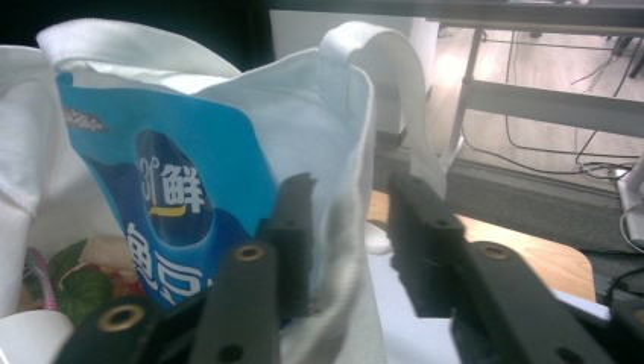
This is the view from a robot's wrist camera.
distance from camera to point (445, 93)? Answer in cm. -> Maybe 233.2 cm.
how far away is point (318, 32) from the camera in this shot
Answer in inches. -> Roughly 64.0 in from the viewpoint.
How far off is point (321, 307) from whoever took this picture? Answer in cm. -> 9.0 cm from the camera.
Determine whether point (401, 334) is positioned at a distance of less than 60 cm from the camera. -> Yes.
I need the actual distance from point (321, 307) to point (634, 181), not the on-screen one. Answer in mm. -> Roughly 1853 mm in a straight line.
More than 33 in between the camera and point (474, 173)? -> Yes.
